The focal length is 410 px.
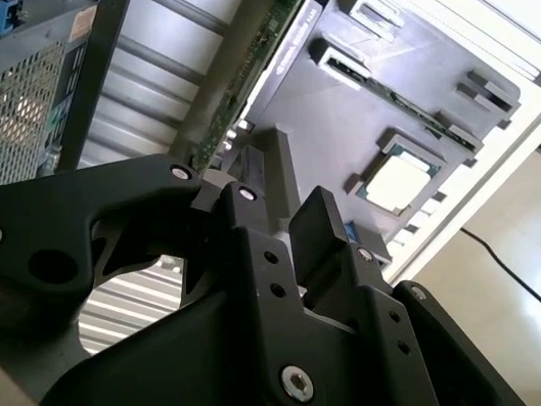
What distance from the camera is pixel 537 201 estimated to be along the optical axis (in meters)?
1.44

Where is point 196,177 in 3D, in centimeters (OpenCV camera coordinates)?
(-2.0, -0.7, 11.2)

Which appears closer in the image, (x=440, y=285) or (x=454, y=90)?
(x=454, y=90)

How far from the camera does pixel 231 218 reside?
0.10 m

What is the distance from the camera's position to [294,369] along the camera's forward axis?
0.06m

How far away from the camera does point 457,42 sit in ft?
0.93

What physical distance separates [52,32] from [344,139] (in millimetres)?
209

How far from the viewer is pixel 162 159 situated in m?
0.11

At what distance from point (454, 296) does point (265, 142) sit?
1.61 meters

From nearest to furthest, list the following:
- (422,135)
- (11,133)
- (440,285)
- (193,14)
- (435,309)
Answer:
1. (435,309)
2. (11,133)
3. (193,14)
4. (422,135)
5. (440,285)

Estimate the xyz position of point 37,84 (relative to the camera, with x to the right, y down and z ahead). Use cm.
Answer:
(-11.6, -5.9, 19.8)

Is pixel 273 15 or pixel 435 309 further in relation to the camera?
pixel 273 15

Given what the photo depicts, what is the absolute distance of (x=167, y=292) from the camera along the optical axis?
409 mm

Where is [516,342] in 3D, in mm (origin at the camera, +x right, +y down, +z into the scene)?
(1147, 647, 1878)

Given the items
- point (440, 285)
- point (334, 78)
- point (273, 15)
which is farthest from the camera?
point (440, 285)

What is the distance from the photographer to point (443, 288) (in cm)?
163.9

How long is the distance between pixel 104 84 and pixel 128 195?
235 millimetres

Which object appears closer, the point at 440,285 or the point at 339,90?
the point at 339,90

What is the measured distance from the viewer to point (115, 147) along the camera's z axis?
1.039 ft

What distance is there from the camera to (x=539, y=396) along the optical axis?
2.16 m

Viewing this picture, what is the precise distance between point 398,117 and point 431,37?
0.196 feet

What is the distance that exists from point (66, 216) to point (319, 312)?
0.07 m

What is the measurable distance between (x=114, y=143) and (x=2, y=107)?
14.7 cm
